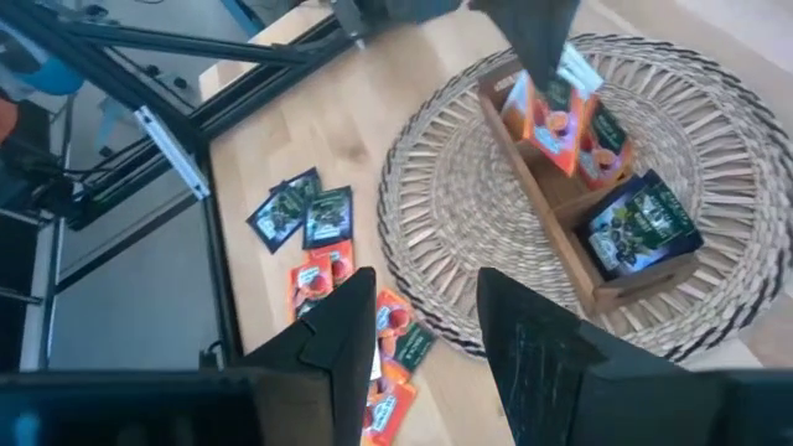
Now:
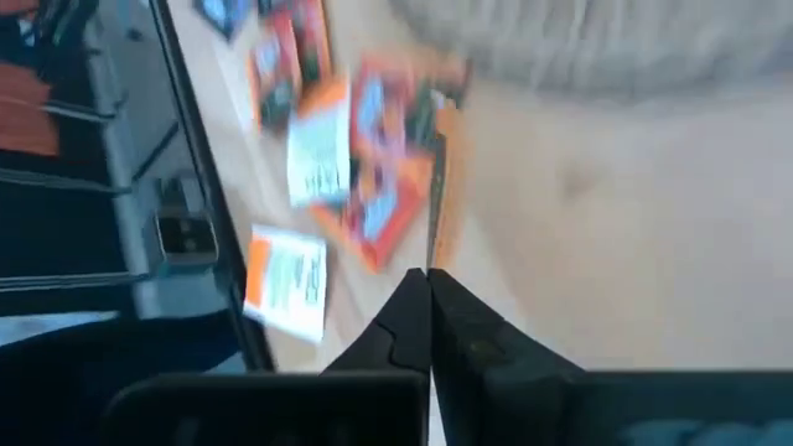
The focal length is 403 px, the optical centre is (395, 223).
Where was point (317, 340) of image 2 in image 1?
out of view
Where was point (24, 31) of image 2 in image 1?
[73, 189]
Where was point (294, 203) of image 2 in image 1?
hidden
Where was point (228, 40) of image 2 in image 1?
[272, 251]
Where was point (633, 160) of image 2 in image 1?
hidden
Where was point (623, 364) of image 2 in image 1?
out of view
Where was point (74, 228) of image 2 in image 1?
out of view
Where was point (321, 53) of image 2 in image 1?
hidden
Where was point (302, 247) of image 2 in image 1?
hidden
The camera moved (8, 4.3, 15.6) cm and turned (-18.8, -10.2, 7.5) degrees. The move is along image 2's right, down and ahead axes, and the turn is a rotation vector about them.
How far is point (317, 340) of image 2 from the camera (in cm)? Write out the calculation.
In image 1: out of view, so can't triangulate
Depth by eye ≈ 27.4 cm
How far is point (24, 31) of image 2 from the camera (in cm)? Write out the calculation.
In image 1: (73, 189)
Lens distortion: small
With the camera's turn undone = (73, 189) rotated by (18.8, 10.2, -7.5) degrees = (152, 97)
Shift in x = 152 - 24 = 128 px
Pixels from centre = 152 - 395 = -243 px
Depth = (focal length * move right - pixels from centre * move ahead) / shift = (403 * 8 - (-243) * 15.6) / 128 = (3224 - (-3790.8)) / 128 = 7014.8 / 128 = 54.8 cm
